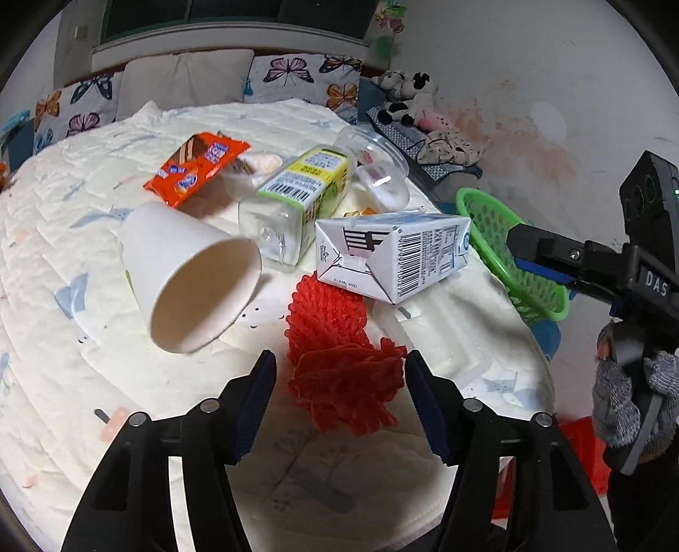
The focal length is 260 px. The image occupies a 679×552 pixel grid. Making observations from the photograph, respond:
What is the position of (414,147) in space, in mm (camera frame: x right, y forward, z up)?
(344, 1033, 647)

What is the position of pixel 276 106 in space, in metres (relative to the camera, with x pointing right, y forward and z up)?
(-0.133, 0.450, 0.390)

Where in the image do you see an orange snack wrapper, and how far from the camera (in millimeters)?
(194, 165), 184 millimeters

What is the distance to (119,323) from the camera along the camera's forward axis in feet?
0.415

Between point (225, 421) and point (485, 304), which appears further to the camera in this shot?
point (485, 304)

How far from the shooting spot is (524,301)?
259 mm

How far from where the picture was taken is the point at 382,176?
22.1 cm

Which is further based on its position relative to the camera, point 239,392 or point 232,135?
point 232,135

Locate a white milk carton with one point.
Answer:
[394,254]

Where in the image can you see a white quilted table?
(64, 263)

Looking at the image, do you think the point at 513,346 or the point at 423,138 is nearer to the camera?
the point at 513,346

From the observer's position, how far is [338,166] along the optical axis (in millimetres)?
203

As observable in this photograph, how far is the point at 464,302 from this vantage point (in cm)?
22.1

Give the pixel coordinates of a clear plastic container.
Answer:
[377,165]

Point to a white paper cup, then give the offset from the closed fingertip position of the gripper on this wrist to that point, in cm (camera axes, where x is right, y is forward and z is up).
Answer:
(190, 275), offset (-6.8, -2.4, 4.1)

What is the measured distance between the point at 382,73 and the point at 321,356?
161.2 cm

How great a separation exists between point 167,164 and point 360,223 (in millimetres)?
204

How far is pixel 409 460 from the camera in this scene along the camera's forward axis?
126 millimetres

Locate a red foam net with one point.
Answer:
(343, 369)

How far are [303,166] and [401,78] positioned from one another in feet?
4.581

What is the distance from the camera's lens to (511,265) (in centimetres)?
46.0

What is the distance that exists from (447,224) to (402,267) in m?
0.055

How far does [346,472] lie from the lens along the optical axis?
116 millimetres
